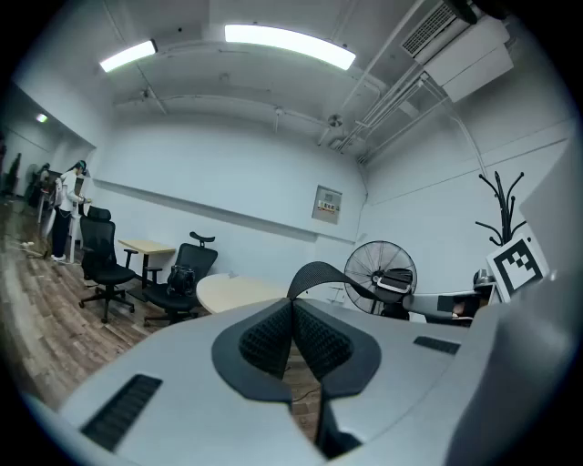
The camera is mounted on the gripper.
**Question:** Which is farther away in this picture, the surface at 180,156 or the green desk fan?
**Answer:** not in view

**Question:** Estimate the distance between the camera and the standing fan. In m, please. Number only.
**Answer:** 1.37

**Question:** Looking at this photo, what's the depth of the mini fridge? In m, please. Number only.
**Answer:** can't see any mini fridge

